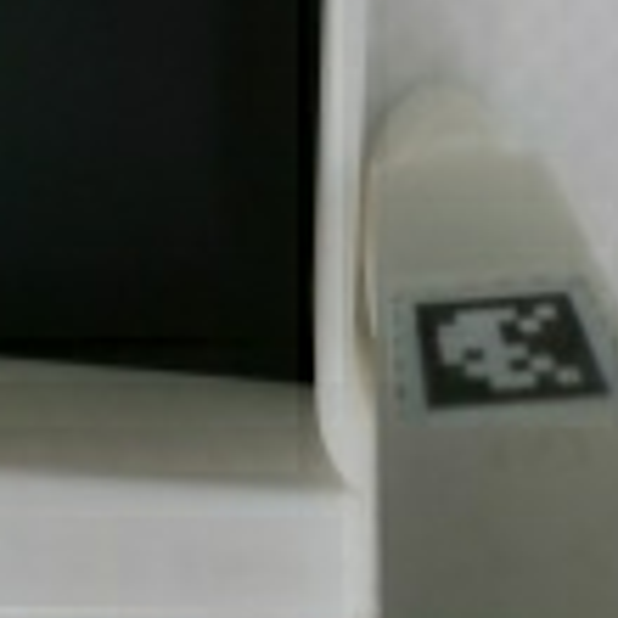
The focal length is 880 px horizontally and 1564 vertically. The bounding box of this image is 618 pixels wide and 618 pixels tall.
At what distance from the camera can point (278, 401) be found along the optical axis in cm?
19.1

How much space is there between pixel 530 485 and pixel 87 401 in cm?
11.8

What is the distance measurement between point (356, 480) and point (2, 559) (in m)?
0.065

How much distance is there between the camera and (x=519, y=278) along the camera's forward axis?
0.112 m

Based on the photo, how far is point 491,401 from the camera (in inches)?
3.86

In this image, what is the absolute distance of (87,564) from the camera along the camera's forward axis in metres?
0.170

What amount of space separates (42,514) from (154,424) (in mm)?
24

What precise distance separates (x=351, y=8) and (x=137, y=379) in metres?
0.070

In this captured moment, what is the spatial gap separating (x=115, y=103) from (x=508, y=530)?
0.123m

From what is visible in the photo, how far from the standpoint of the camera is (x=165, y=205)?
19.1 cm

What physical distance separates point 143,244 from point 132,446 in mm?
27

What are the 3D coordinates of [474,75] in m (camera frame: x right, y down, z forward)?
(0.035, -0.028, 0.185)

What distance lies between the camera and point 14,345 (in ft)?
0.646

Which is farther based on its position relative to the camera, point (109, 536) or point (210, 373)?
point (210, 373)

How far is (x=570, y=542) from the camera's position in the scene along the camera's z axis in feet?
0.278

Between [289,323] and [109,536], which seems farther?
[289,323]

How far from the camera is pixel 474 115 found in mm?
178

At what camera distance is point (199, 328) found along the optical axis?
0.196 metres

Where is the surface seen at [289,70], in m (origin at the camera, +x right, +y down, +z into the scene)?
(-0.004, -0.028, 0.186)

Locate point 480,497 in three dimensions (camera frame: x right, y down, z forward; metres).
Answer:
(0.017, 0.011, 0.087)
